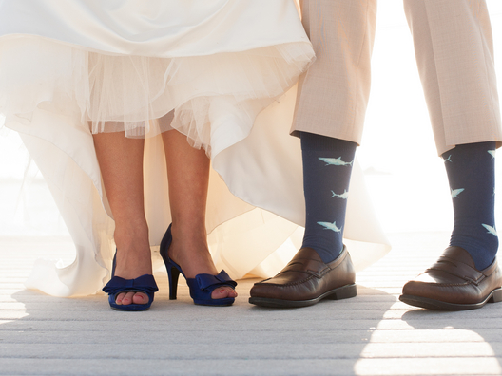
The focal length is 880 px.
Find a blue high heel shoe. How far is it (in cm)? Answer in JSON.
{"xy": [196, 283], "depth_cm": 195.6}
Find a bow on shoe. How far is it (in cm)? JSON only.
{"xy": [131, 285], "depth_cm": 191.3}
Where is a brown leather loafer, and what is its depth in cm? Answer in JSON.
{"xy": [307, 281], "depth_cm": 184.9}
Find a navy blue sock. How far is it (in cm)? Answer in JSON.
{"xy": [326, 191], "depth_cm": 196.0}
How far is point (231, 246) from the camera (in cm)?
230.2
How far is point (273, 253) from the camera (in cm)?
235.1
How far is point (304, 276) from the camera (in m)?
1.85
